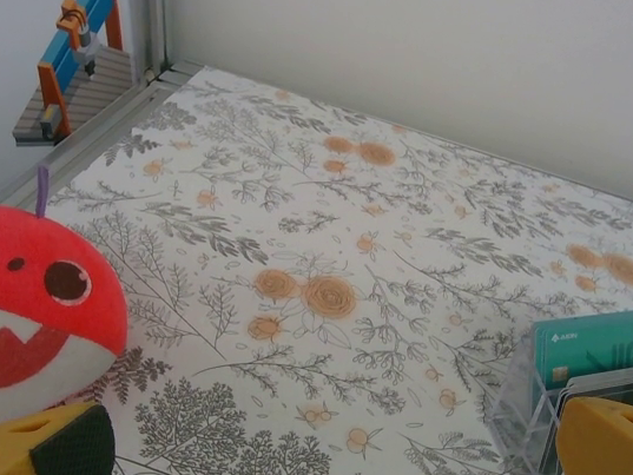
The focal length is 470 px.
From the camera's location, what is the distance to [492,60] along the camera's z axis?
0.524 metres

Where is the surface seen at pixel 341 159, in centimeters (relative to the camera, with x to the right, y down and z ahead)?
(2.5, -7.8, 47.1)

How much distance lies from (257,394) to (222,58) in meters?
0.481

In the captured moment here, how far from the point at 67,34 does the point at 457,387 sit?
47.2 cm

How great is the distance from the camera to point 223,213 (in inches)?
15.19

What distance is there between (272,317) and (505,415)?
161mm

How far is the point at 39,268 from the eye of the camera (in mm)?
217

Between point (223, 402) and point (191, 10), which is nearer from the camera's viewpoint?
point (223, 402)

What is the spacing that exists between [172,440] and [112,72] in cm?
44.0

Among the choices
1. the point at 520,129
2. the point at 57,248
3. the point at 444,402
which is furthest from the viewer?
the point at 520,129

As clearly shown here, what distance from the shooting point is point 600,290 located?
0.402 m

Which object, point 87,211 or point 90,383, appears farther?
point 87,211

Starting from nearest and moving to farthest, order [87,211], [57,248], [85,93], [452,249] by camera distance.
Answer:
[57,248]
[87,211]
[452,249]
[85,93]

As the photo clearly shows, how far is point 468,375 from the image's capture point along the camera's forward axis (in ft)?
1.036

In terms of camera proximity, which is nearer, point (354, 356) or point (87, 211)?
point (354, 356)

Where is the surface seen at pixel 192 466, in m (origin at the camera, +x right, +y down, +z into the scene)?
(-0.066, 0.123, 0.245)

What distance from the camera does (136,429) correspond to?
9.94 inches

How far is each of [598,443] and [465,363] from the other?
255mm

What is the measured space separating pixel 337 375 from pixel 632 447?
0.783ft

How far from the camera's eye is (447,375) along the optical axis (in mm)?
313

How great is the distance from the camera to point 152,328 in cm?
29.9

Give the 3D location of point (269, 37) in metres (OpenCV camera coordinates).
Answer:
(-0.058, -0.248, 0.581)

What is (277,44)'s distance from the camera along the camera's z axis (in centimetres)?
58.4
